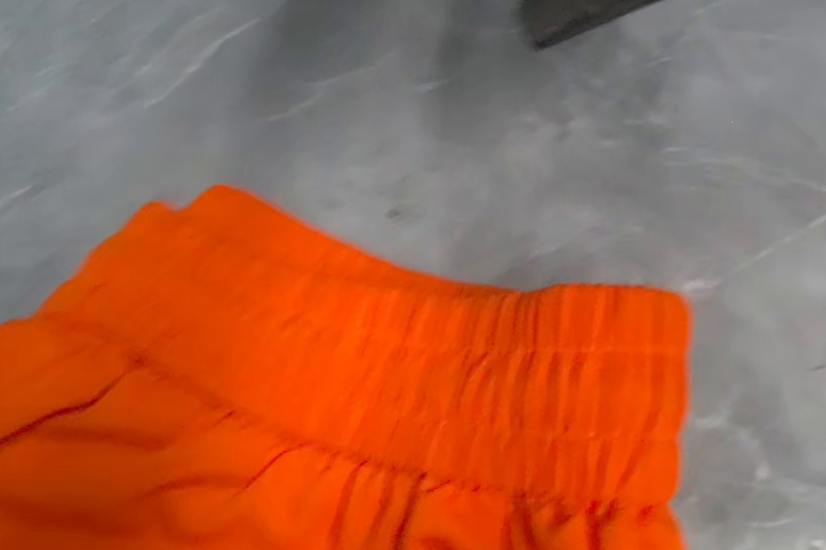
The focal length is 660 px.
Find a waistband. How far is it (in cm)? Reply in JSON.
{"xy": [521, 392], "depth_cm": 16.3}
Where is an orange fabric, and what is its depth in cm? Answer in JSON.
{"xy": [305, 478], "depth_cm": 17.2}
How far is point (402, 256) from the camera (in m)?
0.227
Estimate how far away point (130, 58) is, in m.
0.261
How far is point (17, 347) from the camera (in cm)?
17.5
